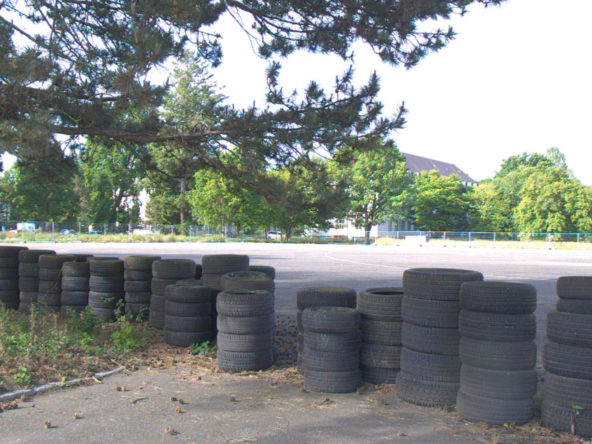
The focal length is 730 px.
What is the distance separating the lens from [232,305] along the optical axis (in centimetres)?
785

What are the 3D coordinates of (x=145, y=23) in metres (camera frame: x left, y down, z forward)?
(0.80, -1.01, 3.88)

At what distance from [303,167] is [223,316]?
3088 mm

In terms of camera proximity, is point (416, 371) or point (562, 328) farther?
point (416, 371)

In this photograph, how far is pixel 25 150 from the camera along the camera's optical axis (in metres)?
6.16

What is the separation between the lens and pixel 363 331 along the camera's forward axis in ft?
23.5

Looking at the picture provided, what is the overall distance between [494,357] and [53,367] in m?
4.27

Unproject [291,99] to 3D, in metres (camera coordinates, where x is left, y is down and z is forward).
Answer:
(0.07, -1.77, 11.07)

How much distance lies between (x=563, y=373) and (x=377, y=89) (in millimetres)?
6391

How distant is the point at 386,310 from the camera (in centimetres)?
710

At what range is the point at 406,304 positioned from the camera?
6.81 m

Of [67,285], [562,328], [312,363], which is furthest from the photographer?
[67,285]

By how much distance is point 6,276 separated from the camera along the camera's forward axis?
12.8 meters

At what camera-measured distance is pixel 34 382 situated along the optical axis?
689 centimetres

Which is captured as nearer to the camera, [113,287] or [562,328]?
[562,328]

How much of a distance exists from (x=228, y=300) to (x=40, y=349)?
2083mm

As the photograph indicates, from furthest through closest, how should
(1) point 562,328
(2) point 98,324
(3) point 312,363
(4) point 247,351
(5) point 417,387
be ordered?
1. (2) point 98,324
2. (4) point 247,351
3. (3) point 312,363
4. (5) point 417,387
5. (1) point 562,328

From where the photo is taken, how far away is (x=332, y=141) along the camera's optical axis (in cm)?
955

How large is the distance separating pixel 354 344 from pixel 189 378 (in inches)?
73.8

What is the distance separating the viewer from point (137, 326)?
36.2 ft

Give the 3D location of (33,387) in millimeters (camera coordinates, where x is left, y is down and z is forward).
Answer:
(2404, 1447, 6669)

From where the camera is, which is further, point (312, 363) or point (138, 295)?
point (138, 295)

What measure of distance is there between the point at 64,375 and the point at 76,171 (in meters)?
8.01
